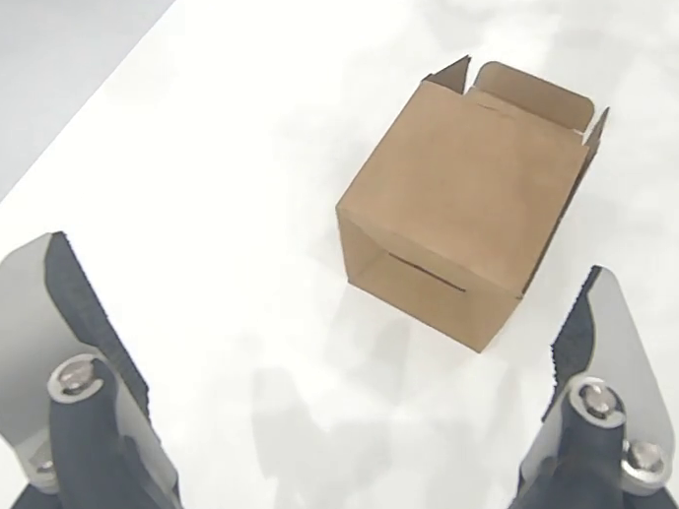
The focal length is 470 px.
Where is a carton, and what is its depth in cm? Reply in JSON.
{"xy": [463, 203], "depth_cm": 18.9}
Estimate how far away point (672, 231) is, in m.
0.27
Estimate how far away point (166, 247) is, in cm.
28.0
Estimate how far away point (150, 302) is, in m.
0.26
